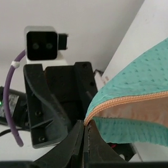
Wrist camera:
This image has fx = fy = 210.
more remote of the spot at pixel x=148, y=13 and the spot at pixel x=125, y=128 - The spot at pixel x=148, y=13
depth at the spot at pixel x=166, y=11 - 52 centimetres
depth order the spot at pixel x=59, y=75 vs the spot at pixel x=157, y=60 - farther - The spot at pixel x=59, y=75
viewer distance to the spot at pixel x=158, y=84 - 14 centimetres
